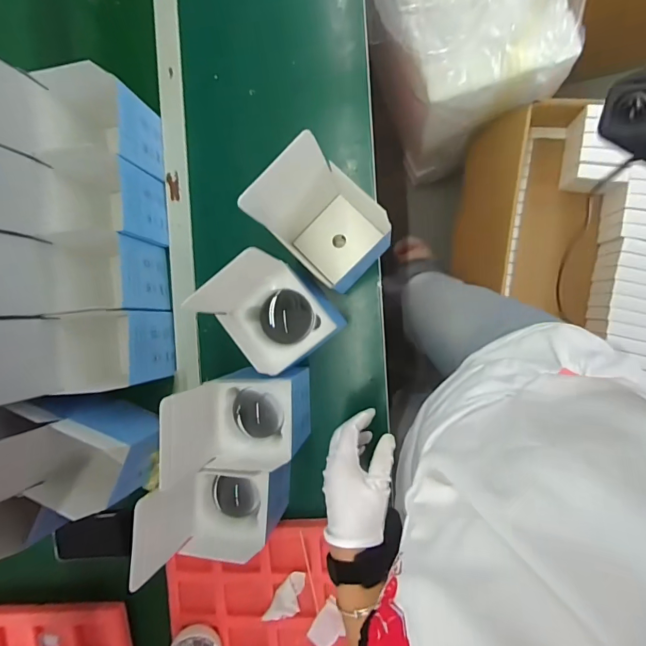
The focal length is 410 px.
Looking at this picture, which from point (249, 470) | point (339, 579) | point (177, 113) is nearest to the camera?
point (339, 579)

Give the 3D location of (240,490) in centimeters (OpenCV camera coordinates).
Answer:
(-11.5, 23.2, 56.5)

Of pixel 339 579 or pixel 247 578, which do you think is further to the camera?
pixel 247 578

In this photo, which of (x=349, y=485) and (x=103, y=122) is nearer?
(x=349, y=485)

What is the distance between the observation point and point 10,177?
511 millimetres

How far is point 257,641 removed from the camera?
64.0 cm

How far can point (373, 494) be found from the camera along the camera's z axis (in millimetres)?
425

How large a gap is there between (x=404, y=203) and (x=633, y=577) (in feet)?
3.986

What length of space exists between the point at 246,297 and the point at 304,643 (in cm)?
53.3

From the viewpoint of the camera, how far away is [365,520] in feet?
1.374

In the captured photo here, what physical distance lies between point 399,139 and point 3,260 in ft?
3.379

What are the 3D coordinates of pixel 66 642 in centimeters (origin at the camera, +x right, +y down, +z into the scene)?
(-42.4, 52.8, 67.5)

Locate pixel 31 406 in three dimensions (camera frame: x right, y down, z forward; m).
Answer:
(-0.396, 0.113, 0.555)

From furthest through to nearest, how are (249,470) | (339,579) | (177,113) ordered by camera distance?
(177,113), (249,470), (339,579)

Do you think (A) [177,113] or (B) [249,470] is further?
(A) [177,113]

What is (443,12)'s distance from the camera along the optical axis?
73.8 cm

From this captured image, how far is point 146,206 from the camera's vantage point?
618 mm

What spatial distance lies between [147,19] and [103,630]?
3.296ft

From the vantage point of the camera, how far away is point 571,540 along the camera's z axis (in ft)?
0.671

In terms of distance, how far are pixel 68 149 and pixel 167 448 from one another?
465 mm

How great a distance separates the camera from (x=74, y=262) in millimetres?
602

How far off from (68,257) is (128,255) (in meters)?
0.094

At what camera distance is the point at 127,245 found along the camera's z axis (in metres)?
0.578
